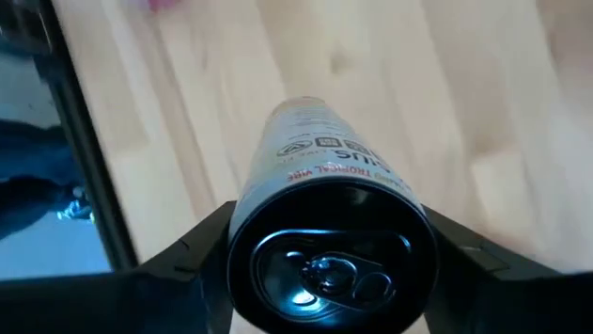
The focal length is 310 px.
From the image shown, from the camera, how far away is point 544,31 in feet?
0.884

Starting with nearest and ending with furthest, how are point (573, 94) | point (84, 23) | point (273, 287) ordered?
point (273, 287), point (573, 94), point (84, 23)

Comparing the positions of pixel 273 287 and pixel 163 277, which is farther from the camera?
pixel 273 287

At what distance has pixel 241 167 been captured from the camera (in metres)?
0.291

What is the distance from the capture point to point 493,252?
0.069m

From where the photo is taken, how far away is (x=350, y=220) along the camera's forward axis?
75 millimetres

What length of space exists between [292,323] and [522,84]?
302 mm

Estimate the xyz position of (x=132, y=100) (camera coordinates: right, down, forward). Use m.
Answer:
(-0.159, -0.065, 0.295)

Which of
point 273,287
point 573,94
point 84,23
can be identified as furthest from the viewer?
point 84,23

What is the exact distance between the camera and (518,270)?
0.062 meters

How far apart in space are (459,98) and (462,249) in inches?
9.59

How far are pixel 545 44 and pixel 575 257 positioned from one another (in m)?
0.192

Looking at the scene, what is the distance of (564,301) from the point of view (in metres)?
0.050

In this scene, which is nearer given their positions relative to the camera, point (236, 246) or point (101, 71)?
point (236, 246)

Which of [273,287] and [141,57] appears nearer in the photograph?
[273,287]

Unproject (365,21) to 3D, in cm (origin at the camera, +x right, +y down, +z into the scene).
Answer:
(6.2, -13.2, 27.8)

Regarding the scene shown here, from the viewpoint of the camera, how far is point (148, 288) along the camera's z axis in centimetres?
4.5

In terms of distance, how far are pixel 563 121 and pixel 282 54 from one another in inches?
10.19

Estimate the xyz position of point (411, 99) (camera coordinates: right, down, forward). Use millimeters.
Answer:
(104, -61, 279)

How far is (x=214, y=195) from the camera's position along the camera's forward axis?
29.4 cm

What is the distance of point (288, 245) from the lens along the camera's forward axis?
75 mm

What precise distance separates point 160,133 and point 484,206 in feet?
1.021

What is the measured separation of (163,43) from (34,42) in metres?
0.106
